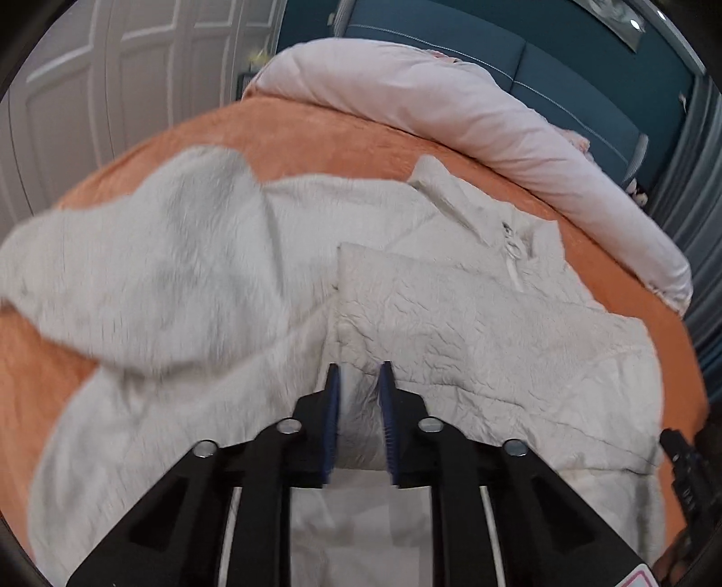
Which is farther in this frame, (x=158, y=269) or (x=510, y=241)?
(x=510, y=241)

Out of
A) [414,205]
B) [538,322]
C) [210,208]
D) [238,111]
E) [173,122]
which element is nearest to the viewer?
[210,208]

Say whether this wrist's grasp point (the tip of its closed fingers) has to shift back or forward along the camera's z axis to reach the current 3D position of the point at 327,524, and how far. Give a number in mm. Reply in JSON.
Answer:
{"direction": "back", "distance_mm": 35}

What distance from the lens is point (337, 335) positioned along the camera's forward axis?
0.15 metres

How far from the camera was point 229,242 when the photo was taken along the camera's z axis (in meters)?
0.17

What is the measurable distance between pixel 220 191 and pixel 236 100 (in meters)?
1.61

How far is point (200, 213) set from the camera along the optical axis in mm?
163

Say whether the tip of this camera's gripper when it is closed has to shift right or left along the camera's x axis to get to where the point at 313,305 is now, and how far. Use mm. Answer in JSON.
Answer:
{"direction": "left", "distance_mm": 30}

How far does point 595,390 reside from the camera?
0.17 meters

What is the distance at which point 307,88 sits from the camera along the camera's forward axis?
54.4cm

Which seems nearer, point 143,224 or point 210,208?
point 143,224

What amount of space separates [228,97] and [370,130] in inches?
48.45

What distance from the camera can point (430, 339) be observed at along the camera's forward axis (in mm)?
155

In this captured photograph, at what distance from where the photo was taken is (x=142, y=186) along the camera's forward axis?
159 mm

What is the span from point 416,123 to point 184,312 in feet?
2.10

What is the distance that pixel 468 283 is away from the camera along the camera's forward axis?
19.7 centimetres

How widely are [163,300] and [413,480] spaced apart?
15.1 cm

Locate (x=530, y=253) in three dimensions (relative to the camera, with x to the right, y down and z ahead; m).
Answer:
(0.202, -0.059, 0.287)

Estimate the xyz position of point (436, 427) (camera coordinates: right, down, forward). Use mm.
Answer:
(22, 37, 75)

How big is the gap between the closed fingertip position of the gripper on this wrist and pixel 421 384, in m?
0.04

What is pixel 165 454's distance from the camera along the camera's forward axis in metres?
0.10

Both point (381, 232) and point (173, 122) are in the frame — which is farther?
point (173, 122)

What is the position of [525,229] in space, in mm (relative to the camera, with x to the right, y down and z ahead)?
(216, -97, 314)

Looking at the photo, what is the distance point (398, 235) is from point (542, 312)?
14.5 cm

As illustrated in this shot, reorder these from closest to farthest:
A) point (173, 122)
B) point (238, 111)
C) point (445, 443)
point (445, 443), point (238, 111), point (173, 122)

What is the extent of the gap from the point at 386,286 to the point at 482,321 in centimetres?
7.2

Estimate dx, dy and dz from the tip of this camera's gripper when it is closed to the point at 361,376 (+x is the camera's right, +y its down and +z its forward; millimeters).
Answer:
(0, 1, 3)
